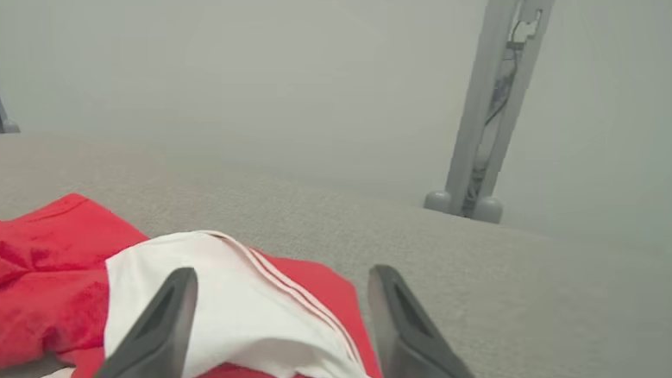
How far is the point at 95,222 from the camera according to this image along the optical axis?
323 mm

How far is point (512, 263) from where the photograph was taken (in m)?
0.347

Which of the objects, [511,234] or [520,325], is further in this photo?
[511,234]

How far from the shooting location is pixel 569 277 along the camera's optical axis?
33.8 cm

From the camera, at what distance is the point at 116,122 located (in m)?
0.825

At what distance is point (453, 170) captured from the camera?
690 mm

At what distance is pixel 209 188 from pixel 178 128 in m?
0.421

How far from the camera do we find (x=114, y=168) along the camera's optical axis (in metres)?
0.450

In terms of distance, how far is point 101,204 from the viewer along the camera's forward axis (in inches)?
14.79

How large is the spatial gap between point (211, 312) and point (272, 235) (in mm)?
177

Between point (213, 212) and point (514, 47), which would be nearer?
point (213, 212)

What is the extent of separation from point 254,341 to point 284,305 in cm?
2.8

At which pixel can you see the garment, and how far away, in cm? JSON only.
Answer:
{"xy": [70, 301], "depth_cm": 20.6}

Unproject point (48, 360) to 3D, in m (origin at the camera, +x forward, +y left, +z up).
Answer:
(0.218, 0.167, -0.099)

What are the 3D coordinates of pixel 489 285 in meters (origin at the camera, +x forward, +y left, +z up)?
(0.317, -0.109, -0.070)

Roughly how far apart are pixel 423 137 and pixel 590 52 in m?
0.222

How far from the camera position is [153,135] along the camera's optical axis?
0.812 m

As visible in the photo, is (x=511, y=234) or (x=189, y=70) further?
(x=189, y=70)
